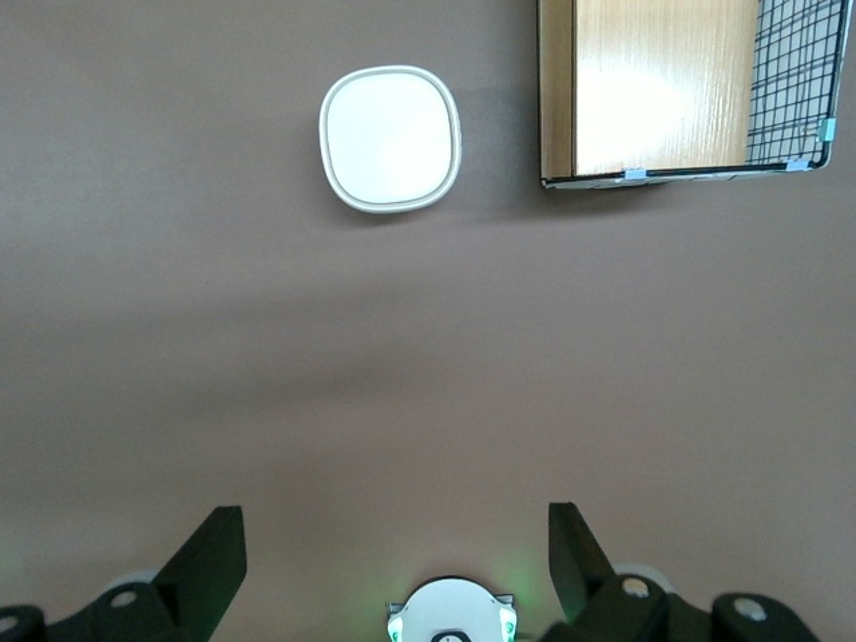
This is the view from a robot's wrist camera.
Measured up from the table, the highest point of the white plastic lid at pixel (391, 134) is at 14.2cm.
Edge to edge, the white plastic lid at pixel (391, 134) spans 12.9cm.
